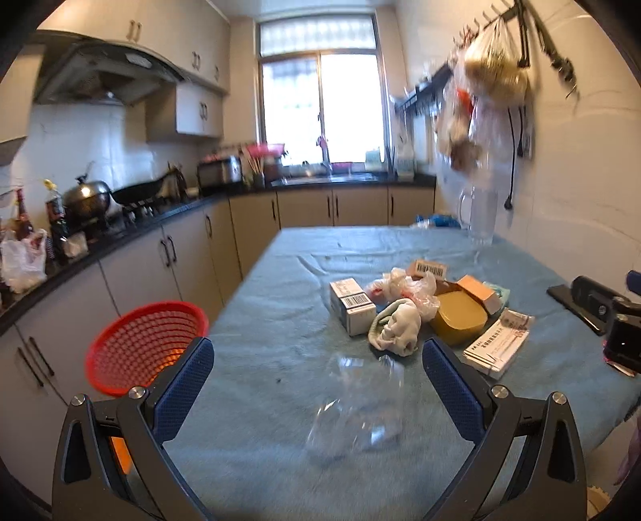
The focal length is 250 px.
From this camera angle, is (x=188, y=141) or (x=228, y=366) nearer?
(x=228, y=366)

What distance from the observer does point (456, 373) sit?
0.074 meters

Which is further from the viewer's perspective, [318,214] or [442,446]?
[318,214]

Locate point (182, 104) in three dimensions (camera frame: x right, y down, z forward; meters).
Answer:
(-0.928, -1.099, 1.212)

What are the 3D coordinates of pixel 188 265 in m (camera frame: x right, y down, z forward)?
(-0.661, -0.003, 1.133)

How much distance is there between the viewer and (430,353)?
9.8 centimetres

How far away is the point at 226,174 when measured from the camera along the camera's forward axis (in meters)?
1.533

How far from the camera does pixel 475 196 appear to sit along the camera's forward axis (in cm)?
57.4

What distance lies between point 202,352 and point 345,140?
7.215 ft

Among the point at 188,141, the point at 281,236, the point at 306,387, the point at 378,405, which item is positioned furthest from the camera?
the point at 188,141

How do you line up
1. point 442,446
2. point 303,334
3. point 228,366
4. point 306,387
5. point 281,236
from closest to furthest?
1. point 442,446
2. point 306,387
3. point 228,366
4. point 303,334
5. point 281,236

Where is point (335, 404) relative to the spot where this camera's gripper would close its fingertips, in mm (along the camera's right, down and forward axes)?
(15, 85, 60)

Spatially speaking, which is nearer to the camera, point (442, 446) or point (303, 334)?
point (442, 446)

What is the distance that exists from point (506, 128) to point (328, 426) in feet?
3.364

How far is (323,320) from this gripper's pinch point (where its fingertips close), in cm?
18.6

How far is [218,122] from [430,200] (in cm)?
185.5

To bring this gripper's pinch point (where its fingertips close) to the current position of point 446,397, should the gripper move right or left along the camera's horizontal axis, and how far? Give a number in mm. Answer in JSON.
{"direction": "right", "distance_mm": 51}

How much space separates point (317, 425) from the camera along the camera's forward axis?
0.170 meters

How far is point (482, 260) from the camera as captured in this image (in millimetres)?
469

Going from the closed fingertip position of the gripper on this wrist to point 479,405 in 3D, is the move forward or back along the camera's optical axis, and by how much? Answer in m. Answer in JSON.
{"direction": "back", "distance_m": 0.075}

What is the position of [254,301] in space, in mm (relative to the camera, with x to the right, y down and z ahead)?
(-97, 53, 358)

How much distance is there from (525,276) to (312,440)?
50.6 cm

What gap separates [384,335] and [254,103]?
2253 mm

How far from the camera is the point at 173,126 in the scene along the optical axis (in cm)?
120.9

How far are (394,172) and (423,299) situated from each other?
1.881 meters

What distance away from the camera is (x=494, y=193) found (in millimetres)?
538

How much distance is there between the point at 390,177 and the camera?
1.879m
